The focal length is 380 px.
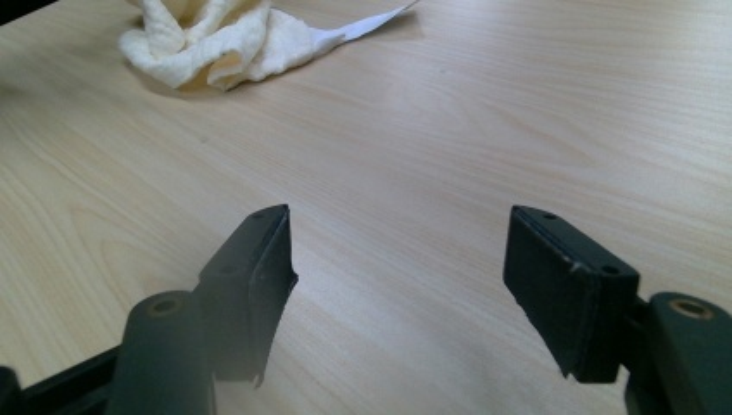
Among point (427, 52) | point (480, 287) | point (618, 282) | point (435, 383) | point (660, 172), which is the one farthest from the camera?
point (427, 52)

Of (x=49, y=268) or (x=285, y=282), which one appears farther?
(x=49, y=268)

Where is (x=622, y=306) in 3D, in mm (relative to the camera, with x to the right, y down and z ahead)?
(46, 18, 66)

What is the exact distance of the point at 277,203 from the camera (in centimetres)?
19.4

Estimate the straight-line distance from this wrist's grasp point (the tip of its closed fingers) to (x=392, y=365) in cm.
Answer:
5.6

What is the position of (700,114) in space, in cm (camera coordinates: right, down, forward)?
(17.4, -4.8, 19.3)

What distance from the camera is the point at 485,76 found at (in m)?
0.239

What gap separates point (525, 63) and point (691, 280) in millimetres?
159

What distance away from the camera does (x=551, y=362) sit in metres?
0.130

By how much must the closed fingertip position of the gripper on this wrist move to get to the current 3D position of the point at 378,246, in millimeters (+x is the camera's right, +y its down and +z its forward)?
(-3, 11, 57)

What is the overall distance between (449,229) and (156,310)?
12.9 centimetres

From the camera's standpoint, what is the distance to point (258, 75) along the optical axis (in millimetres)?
270

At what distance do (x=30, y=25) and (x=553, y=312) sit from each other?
0.584 m

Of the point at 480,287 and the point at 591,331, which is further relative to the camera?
the point at 480,287

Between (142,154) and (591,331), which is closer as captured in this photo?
(591,331)

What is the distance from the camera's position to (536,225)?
0.086 metres

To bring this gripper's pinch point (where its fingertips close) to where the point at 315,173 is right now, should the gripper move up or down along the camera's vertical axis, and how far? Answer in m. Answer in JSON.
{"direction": "up", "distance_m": 0.025}

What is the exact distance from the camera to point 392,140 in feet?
0.697

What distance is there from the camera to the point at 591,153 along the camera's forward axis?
7.37 inches

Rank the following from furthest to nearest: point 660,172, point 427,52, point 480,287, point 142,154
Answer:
1. point 427,52
2. point 142,154
3. point 660,172
4. point 480,287

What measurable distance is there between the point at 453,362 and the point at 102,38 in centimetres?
43.1

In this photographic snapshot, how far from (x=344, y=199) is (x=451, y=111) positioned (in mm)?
87

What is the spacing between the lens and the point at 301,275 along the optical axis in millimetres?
165

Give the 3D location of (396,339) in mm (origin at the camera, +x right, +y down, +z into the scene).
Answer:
(12, 50, 141)

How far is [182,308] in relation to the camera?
0.064 m

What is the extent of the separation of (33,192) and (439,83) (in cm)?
25.9

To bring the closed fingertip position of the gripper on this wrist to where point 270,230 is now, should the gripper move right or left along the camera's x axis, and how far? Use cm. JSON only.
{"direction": "left", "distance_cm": 3.1}
